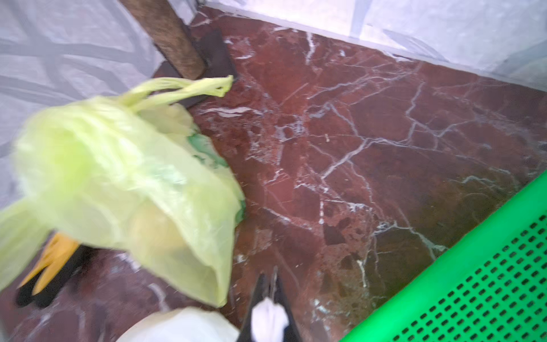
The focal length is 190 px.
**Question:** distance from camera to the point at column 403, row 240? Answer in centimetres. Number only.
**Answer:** 22.5

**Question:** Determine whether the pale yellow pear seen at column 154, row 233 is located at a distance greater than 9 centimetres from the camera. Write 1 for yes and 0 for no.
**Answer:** 1

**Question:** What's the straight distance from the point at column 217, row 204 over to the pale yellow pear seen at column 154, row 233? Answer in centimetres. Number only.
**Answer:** 6.7

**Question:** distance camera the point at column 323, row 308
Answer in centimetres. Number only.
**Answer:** 22.7

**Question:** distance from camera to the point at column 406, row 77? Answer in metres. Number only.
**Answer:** 0.277

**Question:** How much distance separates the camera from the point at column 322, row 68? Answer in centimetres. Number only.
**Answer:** 31.6

